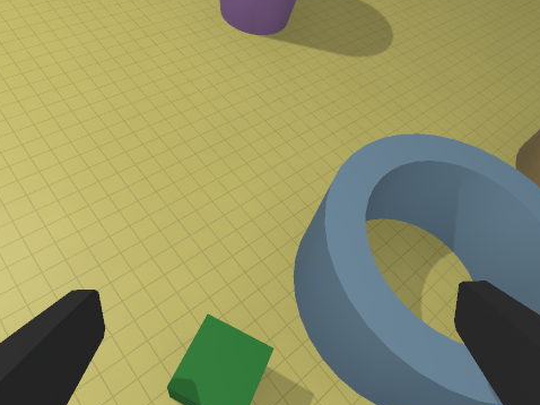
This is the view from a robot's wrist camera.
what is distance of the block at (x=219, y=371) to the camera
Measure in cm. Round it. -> Approx. 12 cm
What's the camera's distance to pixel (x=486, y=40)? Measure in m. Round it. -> Approx. 0.32 m
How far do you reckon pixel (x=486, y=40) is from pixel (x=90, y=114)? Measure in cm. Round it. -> Approx. 31 cm
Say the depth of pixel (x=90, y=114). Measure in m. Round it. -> Approx. 0.20 m
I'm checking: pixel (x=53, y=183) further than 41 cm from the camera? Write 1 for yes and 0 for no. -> 0
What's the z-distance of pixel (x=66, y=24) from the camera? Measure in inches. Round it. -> Approx. 9 in
